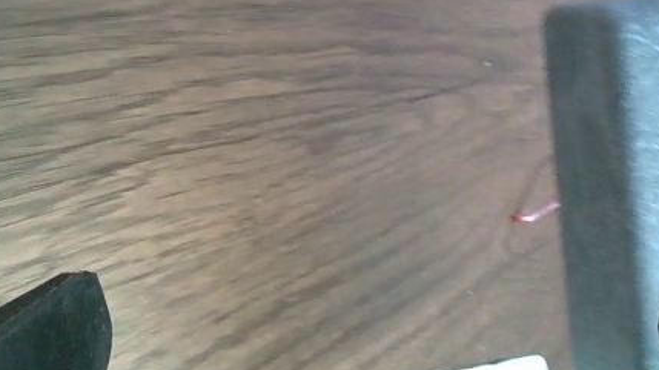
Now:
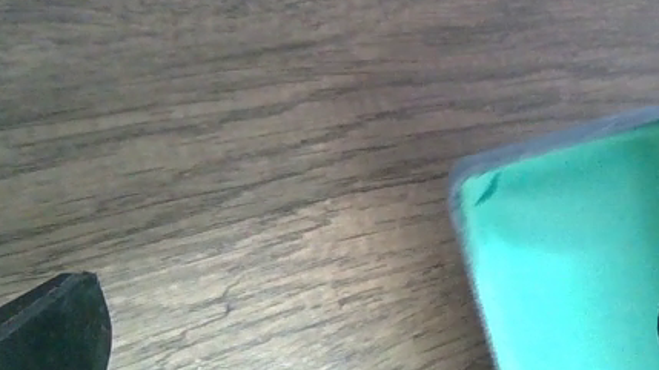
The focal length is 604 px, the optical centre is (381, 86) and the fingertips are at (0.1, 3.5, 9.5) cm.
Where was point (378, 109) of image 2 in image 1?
[192, 77]
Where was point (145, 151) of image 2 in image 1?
out of view
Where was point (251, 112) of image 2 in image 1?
[66, 78]
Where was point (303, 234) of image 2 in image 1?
[122, 193]
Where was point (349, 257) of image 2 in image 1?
[168, 214]
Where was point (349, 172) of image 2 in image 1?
[166, 135]
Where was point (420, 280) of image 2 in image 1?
[234, 231]
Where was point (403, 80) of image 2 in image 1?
[213, 51]
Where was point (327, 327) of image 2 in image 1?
[150, 279]
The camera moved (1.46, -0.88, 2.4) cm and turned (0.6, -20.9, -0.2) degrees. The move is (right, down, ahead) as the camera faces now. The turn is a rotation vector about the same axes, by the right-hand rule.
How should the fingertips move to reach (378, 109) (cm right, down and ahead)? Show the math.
Same point in image 1: (192, 77)
Lens distortion: small
Without the rotation = (192, 77) rotated by (-0.6, 20.9, 0.2) degrees = (418, 83)
Parallax in x = 418 - 378 = 40 px
Pixels from centre = 418 - 381 = 37 px
Depth = (focal length * move right - pixels from centre * move ahead) / parallax = (604 * 1.46 - 37 * 2.4) / 40 = (881.84 - 88.8) / 40 = 793.04 / 40 = 19.8 cm
Right of the camera = (x - centre x) * depth / focal length = (378 - 381) * 19.8 / 604 = -0.1 cm
Down from the camera = (y - centre y) * depth / focal length = (109 - 86) * 19.8 / 604 = 0.8 cm
From the fingertips = (right, down, depth) - fingertips = (-0.1, 0.8, 19.8) - (0.1, 3.5, 9.5) = (-0.2, -2.7, 10.3) cm
Between the fingers? no
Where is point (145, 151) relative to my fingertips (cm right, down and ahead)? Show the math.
Same point in image 1: out of view, so can't triangulate
Estimated depth ≈ 16.6 cm
Right of the camera = (x - centre x) * depth / focal length = (145 - 381) * 16.6 / 604 = -6.5 cm
Down from the camera = (y - centre y) * depth / focal length = (151 - 86) * 16.6 / 604 = 1.8 cm
From the fingertips = (right, down, depth) - fingertips = (-6.5, 1.8, 16.6) - (0.1, 3.5, 9.5) = (-6.6, -1.7, 7.1) cm
Between the fingers? no
